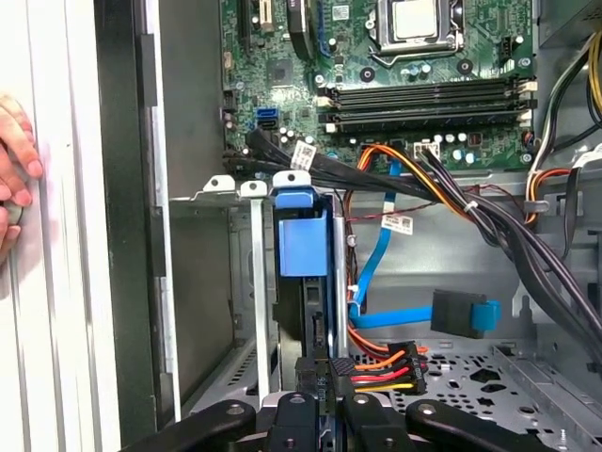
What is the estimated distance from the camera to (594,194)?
0.717ft

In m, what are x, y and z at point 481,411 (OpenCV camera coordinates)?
(0.108, 0.108, 0.220)

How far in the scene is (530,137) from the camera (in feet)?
0.901

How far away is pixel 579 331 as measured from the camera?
0.185m

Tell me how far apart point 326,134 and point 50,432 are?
40.3 centimetres

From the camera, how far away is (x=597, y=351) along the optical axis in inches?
7.12

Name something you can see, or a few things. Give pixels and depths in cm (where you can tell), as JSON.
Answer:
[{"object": "blue data cable", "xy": [372, 273]}, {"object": "motherboard", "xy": [423, 84], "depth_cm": 29.0}, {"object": "disk", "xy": [302, 244], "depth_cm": 17.2}, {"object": "blue-and-grey connector", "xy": [466, 314]}, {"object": "black power plug", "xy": [387, 370], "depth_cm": 17.1}]

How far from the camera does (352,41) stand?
301mm

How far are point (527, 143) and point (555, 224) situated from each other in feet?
0.228

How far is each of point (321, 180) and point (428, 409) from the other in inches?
6.61

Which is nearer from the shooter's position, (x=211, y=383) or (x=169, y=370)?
(x=169, y=370)

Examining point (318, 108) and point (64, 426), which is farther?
point (64, 426)

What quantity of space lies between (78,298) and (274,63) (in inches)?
11.50

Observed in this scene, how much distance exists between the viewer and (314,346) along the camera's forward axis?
0.177 meters

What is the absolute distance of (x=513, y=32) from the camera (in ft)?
0.935

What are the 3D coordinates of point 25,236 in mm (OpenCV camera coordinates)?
(-275, 5, 370)

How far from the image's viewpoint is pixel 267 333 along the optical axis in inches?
7.07

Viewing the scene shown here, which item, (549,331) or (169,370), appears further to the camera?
(549,331)
